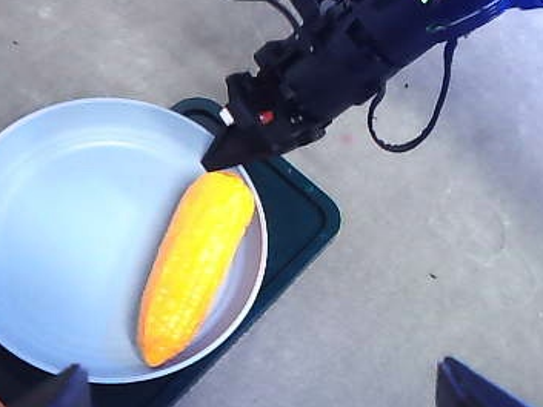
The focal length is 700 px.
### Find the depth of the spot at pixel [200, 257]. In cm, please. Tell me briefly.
45.5 centimetres, roughly.

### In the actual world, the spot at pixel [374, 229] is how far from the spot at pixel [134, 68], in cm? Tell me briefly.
It's about 24.0 centimetres.

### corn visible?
yes

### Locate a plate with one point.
[56, 243]

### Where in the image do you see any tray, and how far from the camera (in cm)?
[300, 220], 53.4 centimetres

